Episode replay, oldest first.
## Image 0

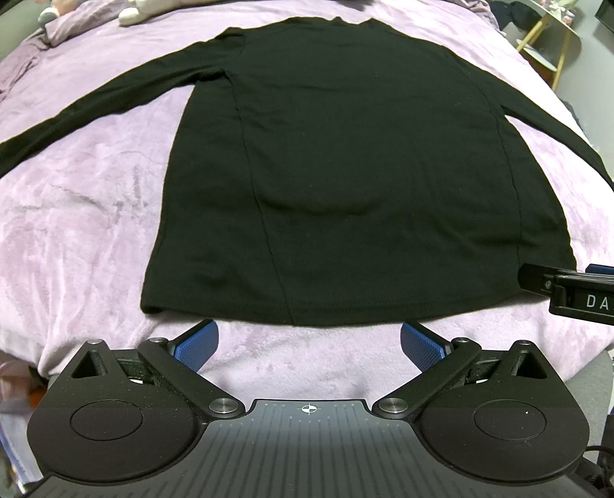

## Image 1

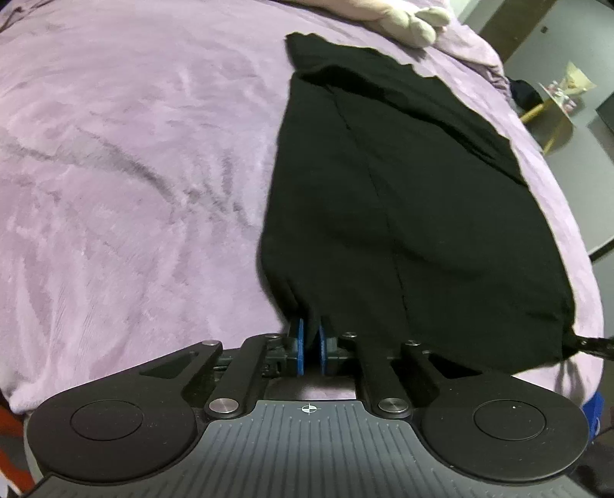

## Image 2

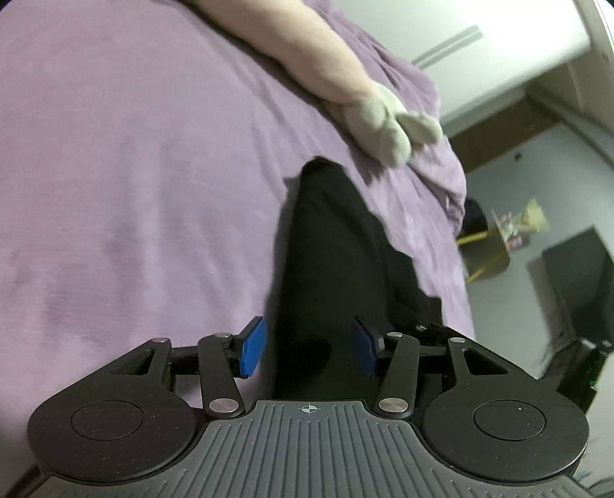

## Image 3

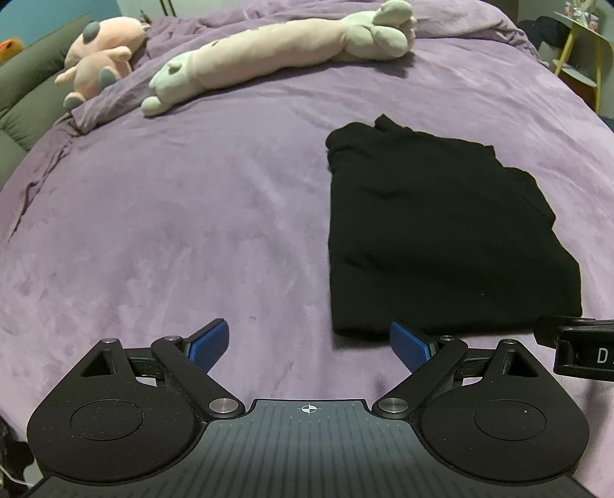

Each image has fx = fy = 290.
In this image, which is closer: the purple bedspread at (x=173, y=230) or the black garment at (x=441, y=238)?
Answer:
The black garment
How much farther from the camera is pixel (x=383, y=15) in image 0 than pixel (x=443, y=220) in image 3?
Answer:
25.4 cm
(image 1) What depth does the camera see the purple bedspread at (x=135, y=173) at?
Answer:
Around 16.0 cm
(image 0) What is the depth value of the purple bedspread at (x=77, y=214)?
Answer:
Around 22.4 cm
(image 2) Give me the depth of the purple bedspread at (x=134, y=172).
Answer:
Around 16.7 cm
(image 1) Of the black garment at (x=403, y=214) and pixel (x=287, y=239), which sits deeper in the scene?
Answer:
The black garment at (x=403, y=214)
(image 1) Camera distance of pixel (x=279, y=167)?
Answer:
Around 21.0 cm
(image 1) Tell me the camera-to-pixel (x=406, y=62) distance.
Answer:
Around 48.9 cm
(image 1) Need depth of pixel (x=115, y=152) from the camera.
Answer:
Around 16.0 cm
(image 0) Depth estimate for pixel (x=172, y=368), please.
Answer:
Around 7.4 cm
